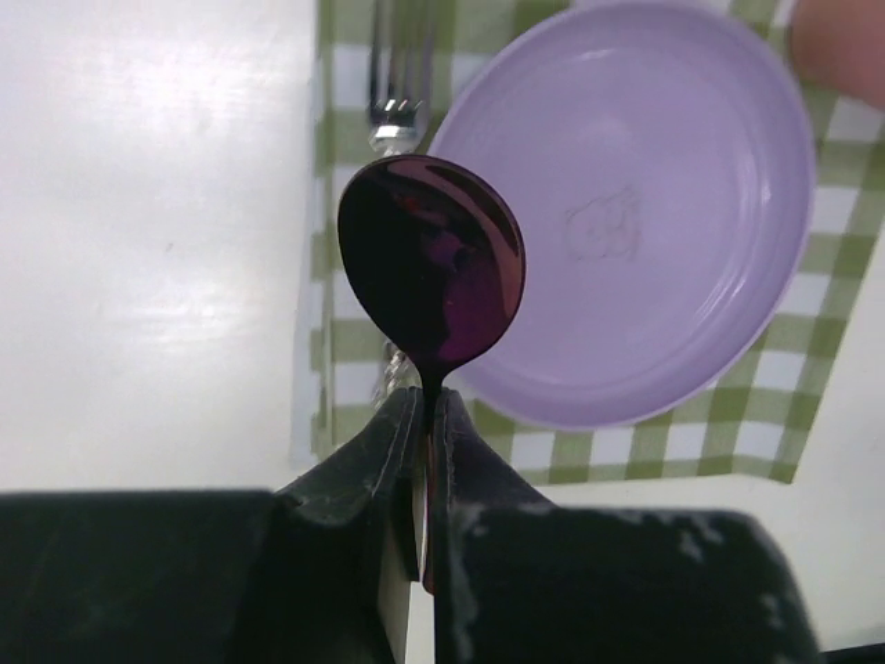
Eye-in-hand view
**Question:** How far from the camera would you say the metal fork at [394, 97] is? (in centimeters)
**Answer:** 23.2 cm

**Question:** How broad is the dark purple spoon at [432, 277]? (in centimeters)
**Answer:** 4.1 cm

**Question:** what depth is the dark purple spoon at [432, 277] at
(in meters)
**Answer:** 0.125 m

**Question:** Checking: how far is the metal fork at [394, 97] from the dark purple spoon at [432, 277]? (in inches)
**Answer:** 5.5 in

